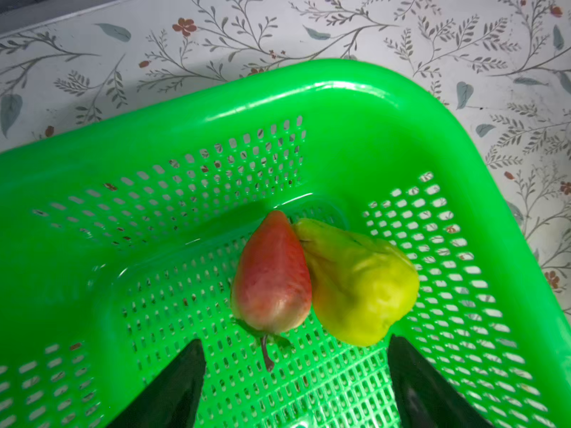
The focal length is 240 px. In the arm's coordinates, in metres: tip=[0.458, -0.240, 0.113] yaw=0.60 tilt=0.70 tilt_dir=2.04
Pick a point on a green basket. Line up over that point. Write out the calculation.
Green basket: at (324, 92)
Where the gripper would land: (287, 331)
Error right in the picture: about 0.015 m
Error up in the picture: about 0.109 m
Picture right, in the arm's axes = (cos(yaw), sin(yaw)) = (cos(0.60), sin(0.60)) = (0.825, 0.565)
Picture up, in the arm's axes = (-sin(yaw), cos(yaw)) = (-0.565, 0.825)
Move = error right * picture right + error up * picture up = 0.015 * (0.825, 0.565) + 0.109 * (-0.565, 0.825) = (-0.049, 0.098) m
Goal = tip + move = (0.458, -0.240) + (-0.049, 0.098) = (0.409, -0.142) m
Length of the move = sqrt((-0.049)^2 + 0.098^2) = 0.110 m
Lined up to begin with (within 0.02 m)? 0.110 >= 0.02, so no
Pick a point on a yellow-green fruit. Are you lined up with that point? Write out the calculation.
Yellow-green fruit: at (358, 285)
Where the gripper would land: (287, 331)
Error right in the picture: about 0.038 m
Error up in the picture: about 0.022 m
Picture right, in the arm's axes = (cos(yaw), sin(yaw)) = (cos(0.60), sin(0.60)) = (0.825, 0.565)
Picture up, in the arm's axes = (-sin(yaw), cos(yaw)) = (-0.565, 0.825)
Move = error right * picture right + error up * picture up = 0.038 * (0.825, 0.565) + 0.022 * (-0.565, 0.825) = (0.019, 0.040) m
Goal = tip + move = (0.458, -0.240) + (0.019, 0.040) = (0.477, -0.200) m
Length of the move = sqrt(0.019^2 + 0.040^2) = 0.044 m
Lined up (within 0.02 m)? 0.044 >= 0.02, so no
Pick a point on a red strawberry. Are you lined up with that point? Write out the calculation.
Red strawberry: at (271, 274)
Where the gripper would land: (287, 331)
Error right in the picture: about -0.008 m
Error up in the picture: about 0.029 m
Picture right, in the arm's axes = (cos(yaw), sin(yaw)) = (cos(0.60), sin(0.60)) = (0.825, 0.565)
Picture up, in the arm's axes = (-sin(yaw), cos(yaw)) = (-0.565, 0.825)
Move = error right * picture right + error up * picture up = -0.008 * (0.825, 0.565) + 0.029 * (-0.565, 0.825) = (-0.023, 0.019) m
Goal = tip + move = (0.458, -0.240) + (-0.023, 0.019) = (0.435, -0.221) m
Length of the move = sqrt((-0.023)^2 + 0.019^2) = 0.030 m
Lined up (within 0.02 m)? 0.030 >= 0.02, so no
